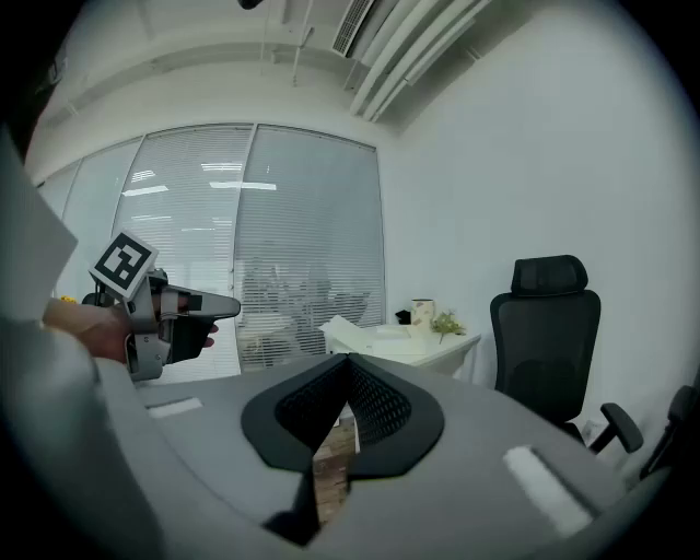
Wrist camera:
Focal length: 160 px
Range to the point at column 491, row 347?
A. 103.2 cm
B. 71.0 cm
B
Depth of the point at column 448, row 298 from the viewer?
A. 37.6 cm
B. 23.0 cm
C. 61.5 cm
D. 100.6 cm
D
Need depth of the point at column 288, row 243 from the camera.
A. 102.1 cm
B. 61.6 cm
A
